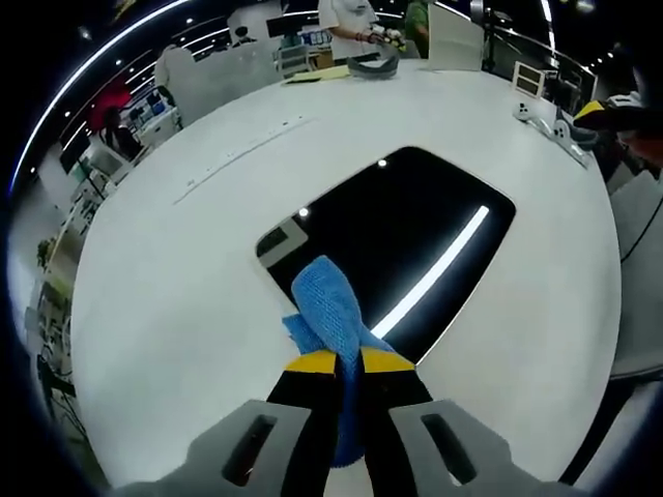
**Question:** What depth would a depth sensor at the camera report for point x=397, y=313? (in cm)
**Answer:** 13.8

**Question:** How much distance separates the camera from point x=481, y=307? (in cm)
**Answer:** 13.5

**Question:** Which is further off, point x=314, y=141 or point x=196, y=235?
**Answer:** point x=314, y=141

**Question:** Farther one, point x=443, y=330 or point x=429, y=84?
**Answer:** point x=429, y=84

